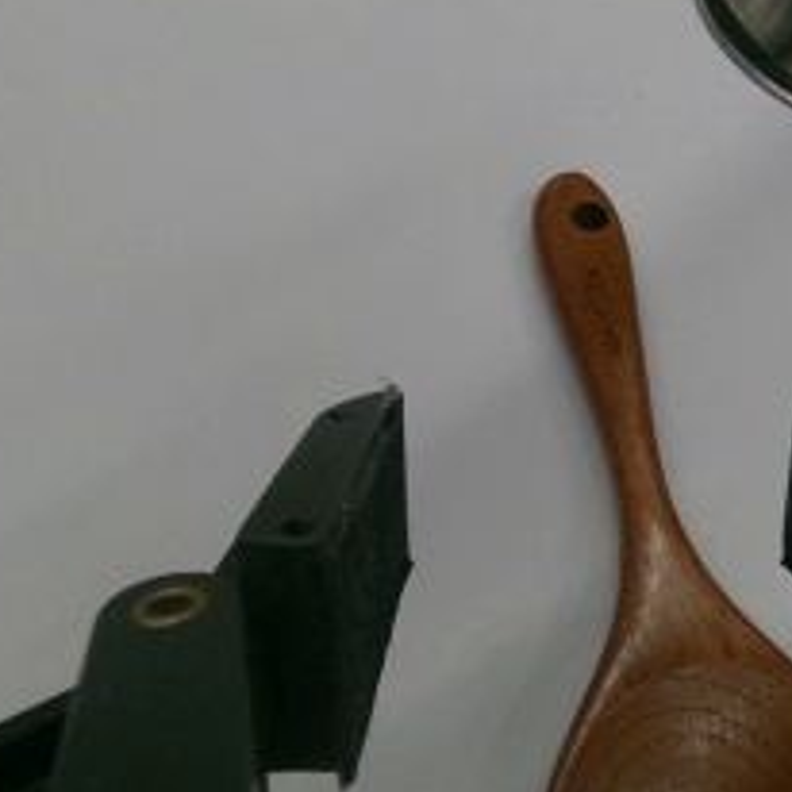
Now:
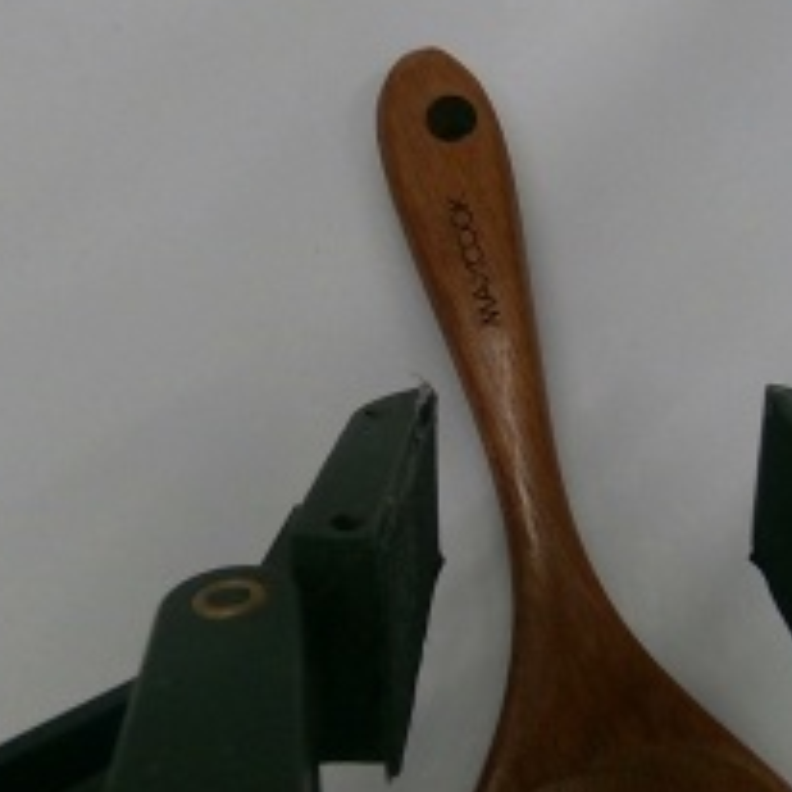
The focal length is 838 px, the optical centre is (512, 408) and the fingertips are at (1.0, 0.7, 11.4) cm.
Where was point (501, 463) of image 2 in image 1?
[620, 449]
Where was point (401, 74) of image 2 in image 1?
[554, 186]
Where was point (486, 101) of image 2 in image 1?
[614, 210]
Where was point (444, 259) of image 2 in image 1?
[580, 307]
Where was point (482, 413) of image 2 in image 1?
[603, 413]
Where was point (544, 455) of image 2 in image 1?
[650, 448]
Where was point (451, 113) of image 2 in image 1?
[590, 214]
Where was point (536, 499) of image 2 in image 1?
[651, 478]
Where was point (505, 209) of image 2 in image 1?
[626, 280]
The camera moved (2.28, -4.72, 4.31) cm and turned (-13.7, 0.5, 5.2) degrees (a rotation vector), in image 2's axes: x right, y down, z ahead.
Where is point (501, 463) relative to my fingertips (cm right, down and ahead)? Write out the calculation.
Match in image 1: (620, 449)
Lens distortion: small
With the camera's turn undone = (620, 449) rotated by (13.7, -0.5, -5.2) degrees = (609, 237)
Disparity in y = 237 - 463 = -226 px
Pixels from centre = 237 - 408 = -171 px
Depth = (focal length × move down - pixels from centre × move ahead) / disparity = (838 × (-4.72) - (-171) × 4.31) / (-226) = (-3955.36 - (-737.01)) / (-226) = -3218.35 / (-226) = 14.2 cm
Right of the camera = (x - centre x) × depth / focal length = (501 - 512) × 14.2 / 838 = -0.2 cm
Down from the camera = (y - centre y) × depth / focal length = (463 - 408) × 14.2 / 838 = 0.9 cm
From the fingertips = (right, down, depth) - fingertips = (-0.2, 0.9, 14.2) - (1.0, 0.7, 11.4) = (-1.2, 0.2, 2.8) cm
Would closing now pinch that exact spot? no
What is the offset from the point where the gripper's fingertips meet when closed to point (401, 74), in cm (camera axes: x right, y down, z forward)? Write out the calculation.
Match in image 1: (554, 186)
Lens distortion: small
With the camera's turn undone = (554, 186) rotated by (13.7, -0.5, -5.2) degrees = (518, -50)
Disparity in y = -50 - 74 = -124 px
Pixels from centre = -50 - 408 = -458 px
Depth = (focal length × move down - pixels from centre × move ahead) / disparity = (838 × (-4.72) - (-458) × 4.31) / (-124) = (-3955.36 - (-1973.98)) / (-124) = -1981.38 / (-124) = 16.0 cm
Right of the camera = (x - centre x) × depth / focal length = (401 - 512) × 16.0 / 838 = -2.1 cm
Down from the camera = (y - centre y) × depth / focal length = (74 - 408) × 16.0 / 838 = -6.4 cm
From the fingertips = (right, down, depth) - fingertips = (-2.1, -6.4, 16.0) - (1.0, 0.7, 11.4) = (-3.1, -7.1, 4.6) cm
Would closing now pinch that exact spot? no
